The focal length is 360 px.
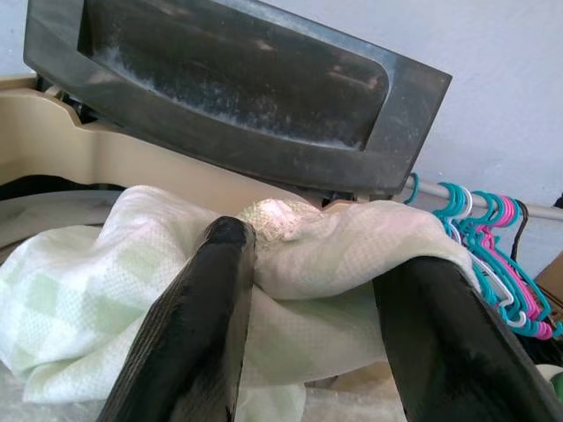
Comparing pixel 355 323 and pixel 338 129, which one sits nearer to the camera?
pixel 355 323

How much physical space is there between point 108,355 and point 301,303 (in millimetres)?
46

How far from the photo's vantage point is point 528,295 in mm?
479

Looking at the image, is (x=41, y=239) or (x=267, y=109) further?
(x=267, y=109)

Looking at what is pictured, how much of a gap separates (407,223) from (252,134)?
13.00 inches

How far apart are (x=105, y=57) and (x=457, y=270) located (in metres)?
0.422

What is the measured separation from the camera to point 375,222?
0.077m

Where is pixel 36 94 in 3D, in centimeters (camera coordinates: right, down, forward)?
(-27.3, -13.1, 39.7)

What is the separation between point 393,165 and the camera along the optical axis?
39.9 centimetres

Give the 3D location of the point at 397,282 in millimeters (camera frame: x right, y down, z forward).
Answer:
(24, 15, 73)

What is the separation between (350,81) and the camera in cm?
36.9

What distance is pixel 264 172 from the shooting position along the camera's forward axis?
402 millimetres

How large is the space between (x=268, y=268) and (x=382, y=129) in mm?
330

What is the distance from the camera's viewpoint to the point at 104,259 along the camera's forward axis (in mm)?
86

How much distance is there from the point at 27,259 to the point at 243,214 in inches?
2.37

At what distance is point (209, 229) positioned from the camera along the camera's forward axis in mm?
85

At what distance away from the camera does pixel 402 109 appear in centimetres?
37.4

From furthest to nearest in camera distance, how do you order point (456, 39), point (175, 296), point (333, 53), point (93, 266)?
point (456, 39)
point (333, 53)
point (93, 266)
point (175, 296)

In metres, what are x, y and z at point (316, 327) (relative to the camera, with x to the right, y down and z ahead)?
(0.009, 0.028, 0.087)

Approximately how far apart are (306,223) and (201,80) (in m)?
0.334

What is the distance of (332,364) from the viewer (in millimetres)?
87

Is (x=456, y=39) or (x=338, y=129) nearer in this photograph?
(x=338, y=129)

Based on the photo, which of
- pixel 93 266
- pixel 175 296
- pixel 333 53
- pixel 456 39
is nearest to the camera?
pixel 175 296
